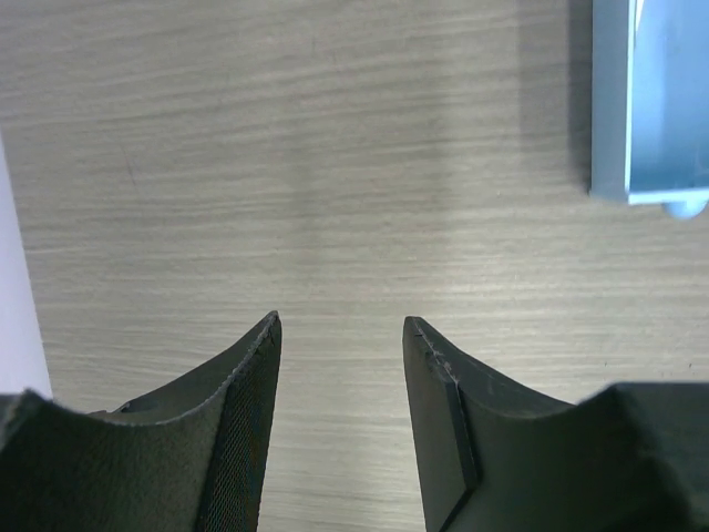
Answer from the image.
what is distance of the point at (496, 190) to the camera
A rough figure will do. 0.27m.
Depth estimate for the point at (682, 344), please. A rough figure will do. 0.27m.
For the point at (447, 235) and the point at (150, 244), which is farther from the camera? The point at (150, 244).
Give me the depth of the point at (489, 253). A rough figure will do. 0.28m.
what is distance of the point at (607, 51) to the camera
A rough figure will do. 0.22m.
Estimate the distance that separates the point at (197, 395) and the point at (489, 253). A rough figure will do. 0.23m.
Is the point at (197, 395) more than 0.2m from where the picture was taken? No.
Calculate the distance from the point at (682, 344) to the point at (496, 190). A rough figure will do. 0.15m.
